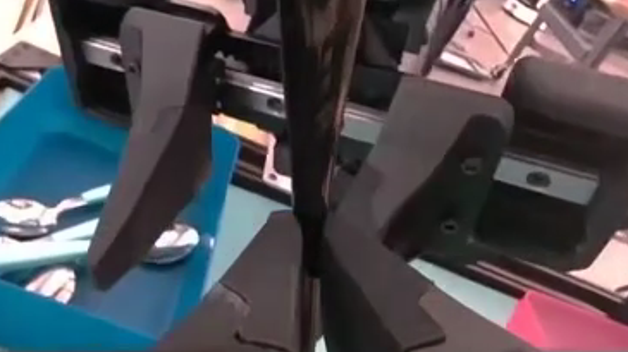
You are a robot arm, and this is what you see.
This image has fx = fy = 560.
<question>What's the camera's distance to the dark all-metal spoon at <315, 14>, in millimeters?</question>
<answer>81 millimeters</answer>
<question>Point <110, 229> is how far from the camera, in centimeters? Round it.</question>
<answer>13 centimeters</answer>
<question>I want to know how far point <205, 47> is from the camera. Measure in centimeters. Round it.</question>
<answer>16 centimeters</answer>
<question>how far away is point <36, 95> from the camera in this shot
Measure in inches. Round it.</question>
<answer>18 inches</answer>
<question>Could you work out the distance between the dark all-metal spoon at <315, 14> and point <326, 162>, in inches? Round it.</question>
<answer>1 inch</answer>
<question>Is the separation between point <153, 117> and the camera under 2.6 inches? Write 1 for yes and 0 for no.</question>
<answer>0</answer>
